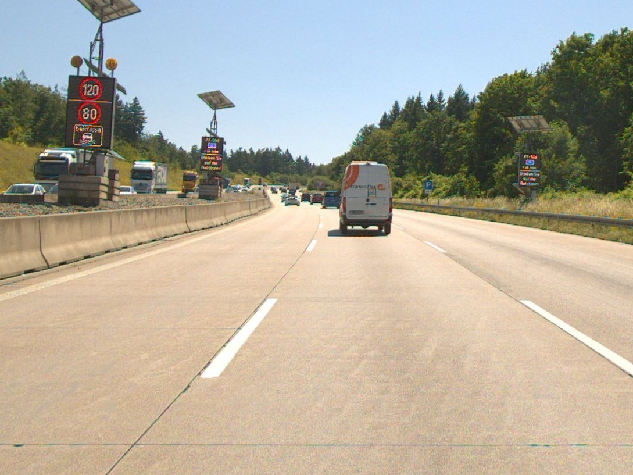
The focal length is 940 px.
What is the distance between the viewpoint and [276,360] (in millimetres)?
8825

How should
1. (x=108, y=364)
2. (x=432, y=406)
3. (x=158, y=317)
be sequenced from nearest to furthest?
1. (x=432, y=406)
2. (x=108, y=364)
3. (x=158, y=317)

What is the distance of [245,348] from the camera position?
9583 millimetres

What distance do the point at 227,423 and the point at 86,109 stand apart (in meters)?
23.4

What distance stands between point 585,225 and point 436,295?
26.7 m

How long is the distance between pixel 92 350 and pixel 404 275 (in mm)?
9354

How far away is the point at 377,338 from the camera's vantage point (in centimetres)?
1018

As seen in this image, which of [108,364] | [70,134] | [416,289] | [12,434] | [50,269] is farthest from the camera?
[70,134]

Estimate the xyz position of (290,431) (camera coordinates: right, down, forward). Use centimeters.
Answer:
(-17, 121, 623)

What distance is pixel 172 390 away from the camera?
7.68 meters

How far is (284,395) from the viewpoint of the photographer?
7.31m

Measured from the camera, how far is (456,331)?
35.1ft

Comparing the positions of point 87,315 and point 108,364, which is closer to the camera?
point 108,364

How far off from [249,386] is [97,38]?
23.4 m

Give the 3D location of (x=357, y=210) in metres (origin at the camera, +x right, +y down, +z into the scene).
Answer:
(1.52, -0.95, 34.36)

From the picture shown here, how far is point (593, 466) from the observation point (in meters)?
5.31

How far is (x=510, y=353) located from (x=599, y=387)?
1607mm

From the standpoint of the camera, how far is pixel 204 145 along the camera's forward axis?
59.5 meters

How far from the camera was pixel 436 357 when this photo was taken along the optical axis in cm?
896

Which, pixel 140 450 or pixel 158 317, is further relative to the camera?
pixel 158 317

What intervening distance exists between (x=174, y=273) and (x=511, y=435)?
13184mm

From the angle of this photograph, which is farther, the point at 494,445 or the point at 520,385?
the point at 520,385

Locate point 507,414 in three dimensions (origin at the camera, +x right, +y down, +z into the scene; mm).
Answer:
(1359, 1198, 6669)
